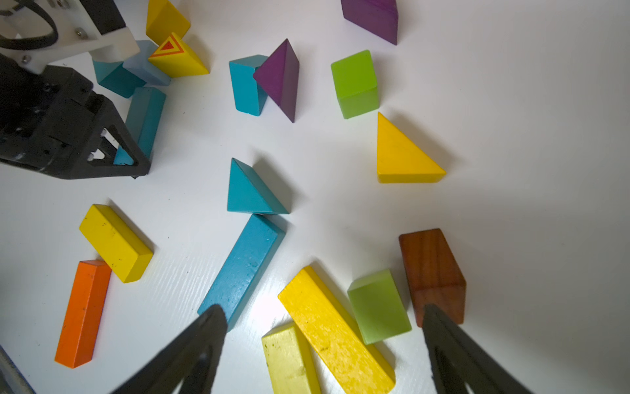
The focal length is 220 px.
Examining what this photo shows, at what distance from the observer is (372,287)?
0.14m

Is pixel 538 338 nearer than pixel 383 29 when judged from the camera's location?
Yes

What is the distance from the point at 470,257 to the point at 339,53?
18.9 centimetres

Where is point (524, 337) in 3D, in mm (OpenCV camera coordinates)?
(128, 85, 138)

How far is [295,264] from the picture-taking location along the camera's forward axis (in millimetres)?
181

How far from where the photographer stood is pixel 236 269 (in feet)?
0.59

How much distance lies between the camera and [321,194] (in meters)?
0.18

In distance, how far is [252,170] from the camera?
19.7 centimetres

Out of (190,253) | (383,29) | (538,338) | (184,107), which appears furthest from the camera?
(184,107)

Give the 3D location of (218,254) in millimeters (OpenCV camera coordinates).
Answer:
(-92, 52, 200)

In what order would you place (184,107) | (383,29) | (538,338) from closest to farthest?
(538,338) → (383,29) → (184,107)

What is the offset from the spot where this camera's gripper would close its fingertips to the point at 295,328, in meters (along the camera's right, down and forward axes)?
(-0.019, 0.043, 0.067)

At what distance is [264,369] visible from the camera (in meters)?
0.17

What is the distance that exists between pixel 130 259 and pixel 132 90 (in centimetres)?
18.7

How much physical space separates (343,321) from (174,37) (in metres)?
0.29

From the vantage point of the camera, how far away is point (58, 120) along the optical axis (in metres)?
0.17

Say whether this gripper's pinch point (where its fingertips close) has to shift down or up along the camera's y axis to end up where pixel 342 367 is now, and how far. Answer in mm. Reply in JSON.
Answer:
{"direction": "down", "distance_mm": 59}

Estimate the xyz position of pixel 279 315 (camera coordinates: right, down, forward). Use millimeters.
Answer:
(-33, 93, 179)

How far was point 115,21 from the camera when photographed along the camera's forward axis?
7.39 inches

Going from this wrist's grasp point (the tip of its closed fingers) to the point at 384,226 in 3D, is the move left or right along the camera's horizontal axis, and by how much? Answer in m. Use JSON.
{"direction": "right", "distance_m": 0.049}

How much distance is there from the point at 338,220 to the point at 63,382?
0.31 metres

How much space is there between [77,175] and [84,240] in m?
0.11

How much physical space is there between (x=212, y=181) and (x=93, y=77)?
0.791 ft

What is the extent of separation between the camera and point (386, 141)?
15.0cm

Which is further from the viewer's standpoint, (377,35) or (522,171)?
(377,35)

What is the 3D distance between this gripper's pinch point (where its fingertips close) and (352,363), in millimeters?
80

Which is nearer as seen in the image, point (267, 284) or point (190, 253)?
point (267, 284)
